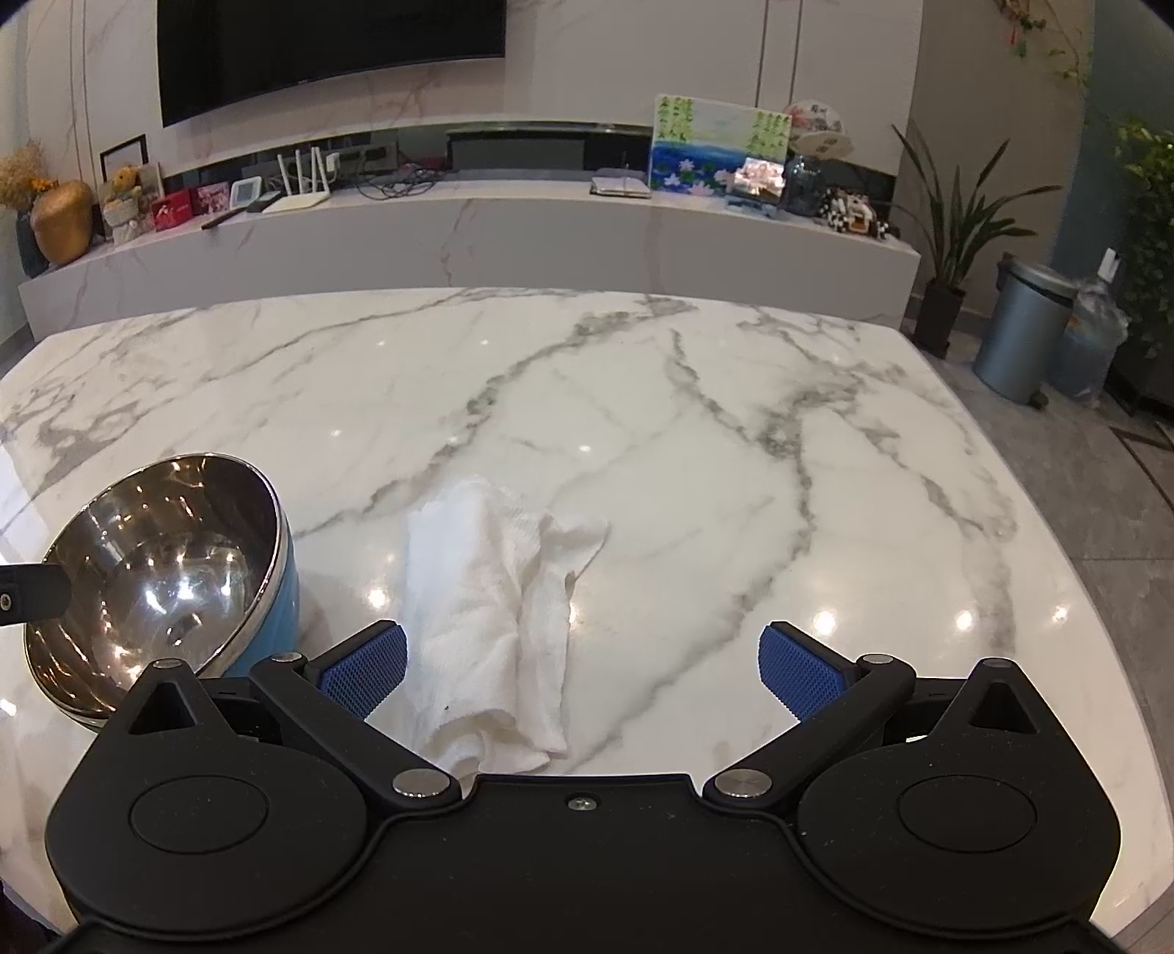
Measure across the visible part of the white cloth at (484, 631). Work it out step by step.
True size: about 7.2 cm
Opposite edges: (399, 614), (566, 648)
Size in pixels = sqrt((566 - 399)^2 + (648 - 614)^2) = 170 px
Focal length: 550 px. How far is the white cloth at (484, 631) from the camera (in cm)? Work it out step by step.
Distance = focal length * true size / size in pixels = 550 * 7.2 / 170 = 23.3 cm
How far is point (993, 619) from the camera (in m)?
0.236
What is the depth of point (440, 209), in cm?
124.7
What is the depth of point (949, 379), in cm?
133.2
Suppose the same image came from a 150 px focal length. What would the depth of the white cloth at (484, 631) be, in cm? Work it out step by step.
Distance = focal length * true size / size in pixels = 150 * 7.2 / 170 = 6.4 cm
